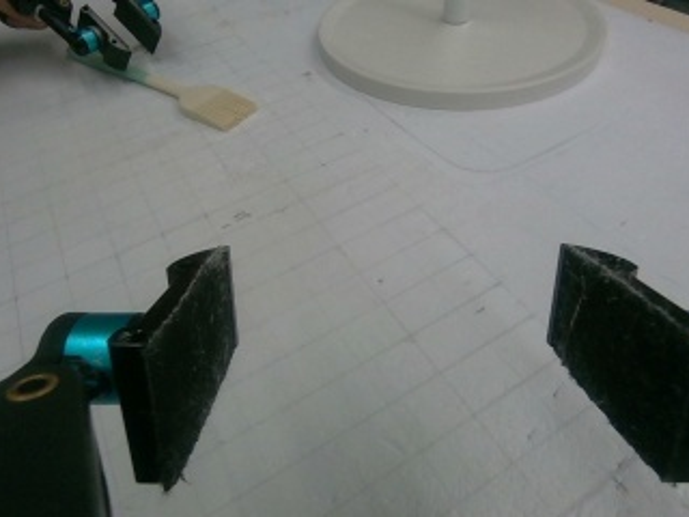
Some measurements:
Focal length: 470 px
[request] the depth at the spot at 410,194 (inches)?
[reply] 9.6 inches
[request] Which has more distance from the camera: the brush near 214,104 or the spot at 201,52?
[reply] the spot at 201,52
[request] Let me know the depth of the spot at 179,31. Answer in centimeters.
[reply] 40.2 centimeters
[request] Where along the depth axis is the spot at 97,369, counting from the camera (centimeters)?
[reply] 7.2 centimeters
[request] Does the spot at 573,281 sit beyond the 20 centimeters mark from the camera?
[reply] nope
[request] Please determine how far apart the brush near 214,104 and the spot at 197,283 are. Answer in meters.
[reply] 0.253 meters
